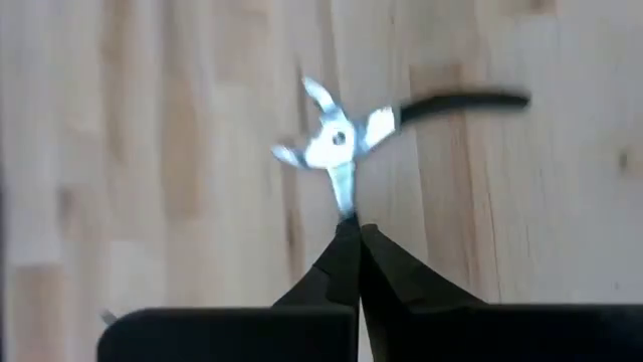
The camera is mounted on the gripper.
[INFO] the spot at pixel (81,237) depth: 231 millimetres
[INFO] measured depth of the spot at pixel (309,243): 203 millimetres
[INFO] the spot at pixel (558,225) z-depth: 180 millimetres
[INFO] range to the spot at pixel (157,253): 221 millimetres
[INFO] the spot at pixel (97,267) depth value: 228 millimetres
